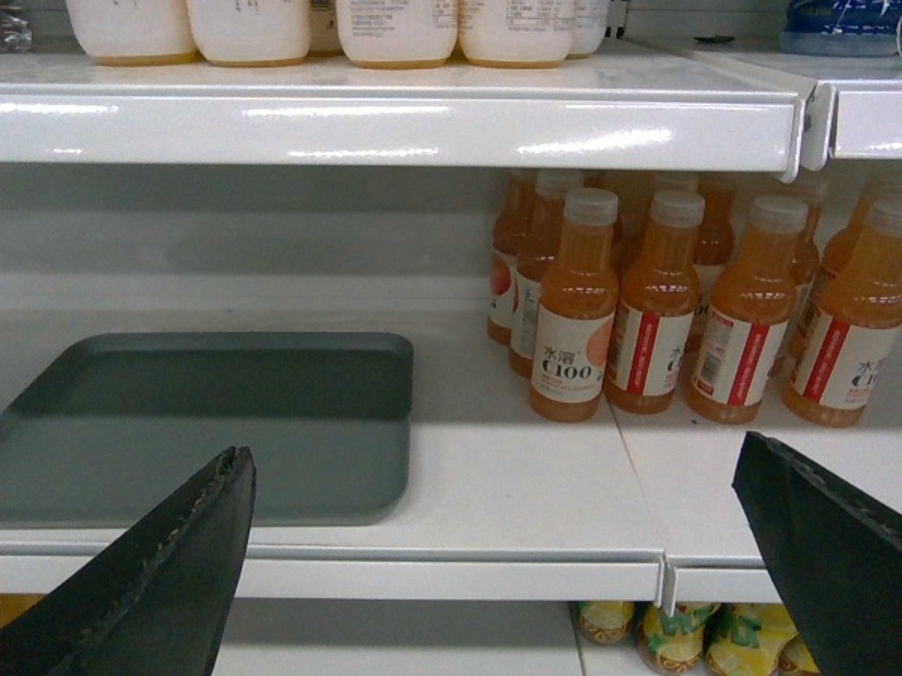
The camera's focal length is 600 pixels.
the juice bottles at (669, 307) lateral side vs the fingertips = Right
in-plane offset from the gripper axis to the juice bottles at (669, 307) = 17.1 centimetres to the right, then 16.1 centimetres down
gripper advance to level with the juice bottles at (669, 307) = 35.4 centimetres
